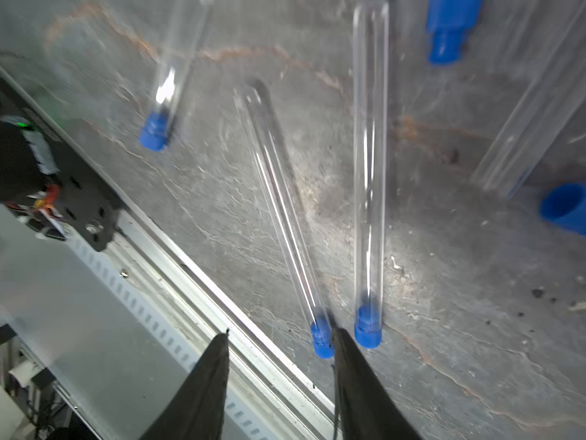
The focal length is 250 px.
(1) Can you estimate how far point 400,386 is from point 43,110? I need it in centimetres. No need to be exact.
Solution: 35 centimeters
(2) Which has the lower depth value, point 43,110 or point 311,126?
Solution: point 311,126
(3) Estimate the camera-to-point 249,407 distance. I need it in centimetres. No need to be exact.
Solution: 24 centimeters
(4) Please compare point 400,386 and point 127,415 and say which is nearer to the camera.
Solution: point 400,386
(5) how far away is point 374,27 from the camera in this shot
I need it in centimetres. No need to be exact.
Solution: 11 centimeters
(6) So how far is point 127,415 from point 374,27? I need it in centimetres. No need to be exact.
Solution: 53 centimeters
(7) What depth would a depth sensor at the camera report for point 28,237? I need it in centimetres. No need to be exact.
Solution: 30 centimeters
